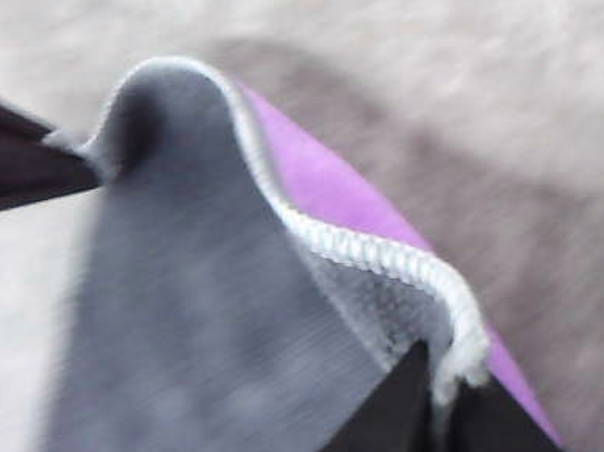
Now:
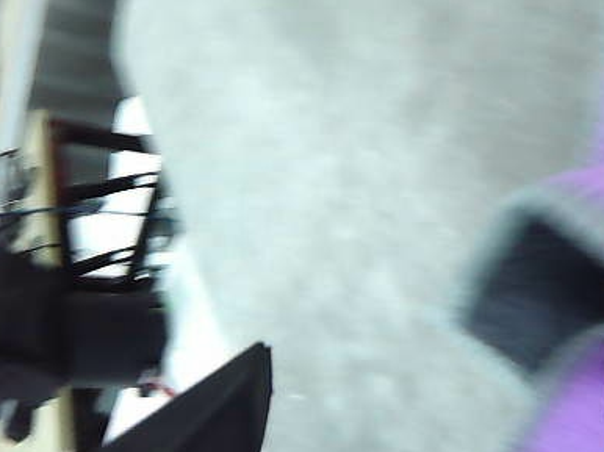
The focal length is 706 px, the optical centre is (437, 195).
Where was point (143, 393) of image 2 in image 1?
out of view
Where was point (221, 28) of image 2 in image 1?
out of view
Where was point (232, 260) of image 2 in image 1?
out of view
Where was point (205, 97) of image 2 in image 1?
out of view
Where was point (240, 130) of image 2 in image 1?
out of view
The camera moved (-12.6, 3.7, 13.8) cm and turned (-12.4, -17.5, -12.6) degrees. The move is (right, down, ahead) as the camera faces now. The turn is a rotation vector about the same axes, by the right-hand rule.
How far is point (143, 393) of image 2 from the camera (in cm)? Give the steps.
Match in image 1: out of view, so can't triangulate
Estimated depth: about 48.8 cm
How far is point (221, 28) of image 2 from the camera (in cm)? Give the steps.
Match in image 1: out of view, so can't triangulate
Estimated depth: about 47.3 cm
